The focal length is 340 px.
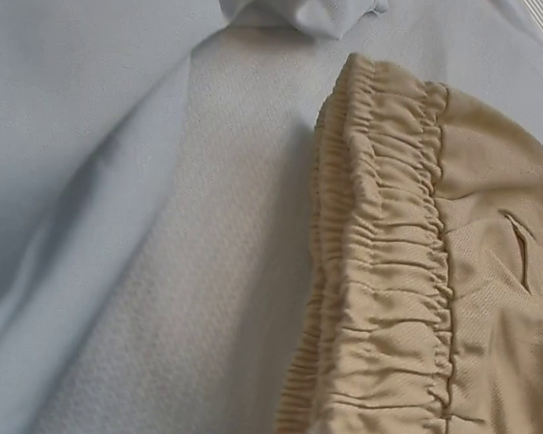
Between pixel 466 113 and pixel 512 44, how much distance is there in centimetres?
37.1

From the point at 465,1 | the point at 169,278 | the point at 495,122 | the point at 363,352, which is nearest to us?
the point at 363,352

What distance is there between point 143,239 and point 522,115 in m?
0.315

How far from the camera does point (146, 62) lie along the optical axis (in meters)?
0.080

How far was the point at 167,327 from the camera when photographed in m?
0.079

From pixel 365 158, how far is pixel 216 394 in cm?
6.7

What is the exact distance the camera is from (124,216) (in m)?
0.076

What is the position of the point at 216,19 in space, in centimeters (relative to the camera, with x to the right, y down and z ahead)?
(-1.9, -5.9, 10.4)

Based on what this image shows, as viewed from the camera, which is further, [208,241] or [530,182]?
[530,182]

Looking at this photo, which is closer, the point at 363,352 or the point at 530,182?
the point at 363,352

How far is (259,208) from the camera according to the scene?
0.336ft

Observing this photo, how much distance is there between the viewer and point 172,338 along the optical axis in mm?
78

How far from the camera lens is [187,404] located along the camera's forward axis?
72 millimetres

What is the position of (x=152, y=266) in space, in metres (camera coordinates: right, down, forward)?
(-0.028, 0.011, 0.085)

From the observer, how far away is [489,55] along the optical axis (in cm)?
27.0

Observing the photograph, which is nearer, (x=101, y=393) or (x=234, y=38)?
(x=101, y=393)

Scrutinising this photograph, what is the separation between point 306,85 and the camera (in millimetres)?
132

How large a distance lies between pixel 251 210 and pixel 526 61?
0.456m

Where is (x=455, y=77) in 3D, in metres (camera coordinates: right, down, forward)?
(0.111, -0.098, 0.203)

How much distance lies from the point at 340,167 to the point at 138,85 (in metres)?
0.051

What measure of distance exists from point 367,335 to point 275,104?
88 millimetres

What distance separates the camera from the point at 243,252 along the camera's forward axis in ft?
0.310

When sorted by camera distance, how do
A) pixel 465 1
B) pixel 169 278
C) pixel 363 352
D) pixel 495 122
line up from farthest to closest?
pixel 465 1, pixel 495 122, pixel 169 278, pixel 363 352
